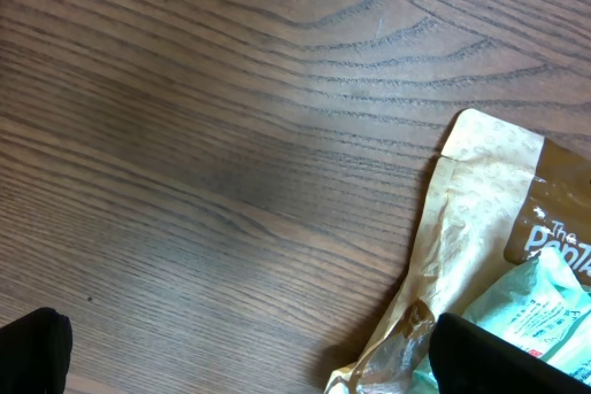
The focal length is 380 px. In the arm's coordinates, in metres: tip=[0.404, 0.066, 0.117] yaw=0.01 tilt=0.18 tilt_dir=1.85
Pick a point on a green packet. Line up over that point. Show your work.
Green packet: at (536, 308)
Where the gripper would land: (253, 197)
Offset right in the picture ≈ 0.124 m
Offset up in the picture ≈ -0.029 m
Picture right, in the arm's axes = (cos(yaw), sin(yaw)) = (cos(0.01), sin(0.01)) = (1.000, 0.010)
Picture up, in the arm's axes = (-sin(yaw), cos(yaw)) = (-0.010, 1.000)
Move = offset right · picture right + offset up · picture up = 0.124 · (1.000, 0.010) + (-0.029) · (-0.010, 1.000) = (0.124, -0.028) m
Target = tip + move = (0.404, 0.066) + (0.124, -0.028) = (0.528, 0.038) m
Distance to move = √(0.124² + (-0.028)²) = 0.127 m
Lined up before the move (within 0.02 m)? 0.127 ≥ 0.02, so no
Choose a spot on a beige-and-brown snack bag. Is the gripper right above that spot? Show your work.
Beige-and-brown snack bag: at (517, 199)
Where the gripper would land: (253, 197)
Offset right in the picture ≈ 0.134 m
Offset up in the picture ≈ 0.008 m
Picture right, in the arm's axes = (cos(yaw), sin(yaw)) = (cos(0.01), sin(0.01)) = (1.000, 0.010)
Picture up, in the arm's axes = (-sin(yaw), cos(yaw)) = (-0.010, 1.000)
Move = offset right · picture right + offset up · picture up = 0.134 · (1.000, 0.010) + 0.008 · (-0.010, 1.000) = (0.134, 0.009) m
Target = tip + move = (0.404, 0.066) + (0.134, 0.009) = (0.538, 0.075) m
Distance to move = √(0.134² + 0.009²) = 0.134 m
Lined up (within 0.02 m)? 0.134 ≥ 0.02, so no
